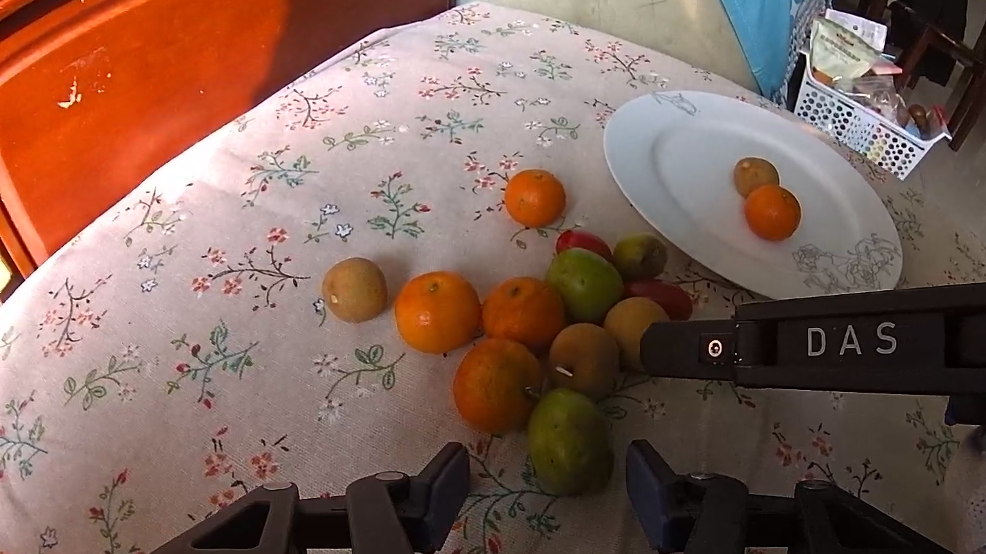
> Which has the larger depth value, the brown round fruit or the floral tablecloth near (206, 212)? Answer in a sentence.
Of the brown round fruit and the floral tablecloth, the one sitting further away is the floral tablecloth.
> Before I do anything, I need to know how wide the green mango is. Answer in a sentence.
The green mango measures 27 millimetres across.
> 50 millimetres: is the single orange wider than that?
no
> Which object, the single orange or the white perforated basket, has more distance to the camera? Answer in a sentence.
Of the single orange and the white perforated basket, the more remote from the camera is the white perforated basket.
